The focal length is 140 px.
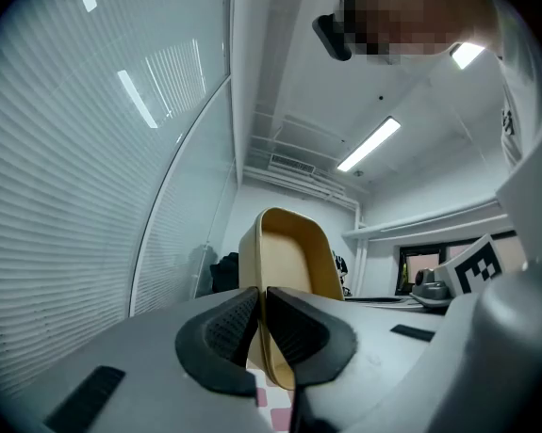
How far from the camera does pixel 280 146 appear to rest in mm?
2714

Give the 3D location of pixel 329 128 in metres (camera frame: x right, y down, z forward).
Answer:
(1.001, -1.484, 2.104)

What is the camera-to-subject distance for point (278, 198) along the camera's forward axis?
122.70 inches

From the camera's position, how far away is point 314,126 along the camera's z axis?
7.047 feet

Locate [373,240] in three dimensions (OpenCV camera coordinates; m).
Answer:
(2.278, 0.522, 2.774)

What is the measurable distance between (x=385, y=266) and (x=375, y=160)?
6.791 feet

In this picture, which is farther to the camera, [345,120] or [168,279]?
[345,120]

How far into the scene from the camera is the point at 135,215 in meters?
0.412

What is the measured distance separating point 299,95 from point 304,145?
1022 millimetres

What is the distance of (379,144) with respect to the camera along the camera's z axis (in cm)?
148.7

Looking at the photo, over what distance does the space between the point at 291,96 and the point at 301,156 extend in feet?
4.303

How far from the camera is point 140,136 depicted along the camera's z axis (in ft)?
1.118

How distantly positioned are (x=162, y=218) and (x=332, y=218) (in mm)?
3349

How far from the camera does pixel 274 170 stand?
270.7cm

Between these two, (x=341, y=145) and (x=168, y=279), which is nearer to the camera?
(x=168, y=279)

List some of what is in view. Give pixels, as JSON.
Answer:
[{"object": "container", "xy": [288, 255]}]

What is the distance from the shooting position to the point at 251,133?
2.354 metres

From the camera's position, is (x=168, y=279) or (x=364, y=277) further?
(x=364, y=277)
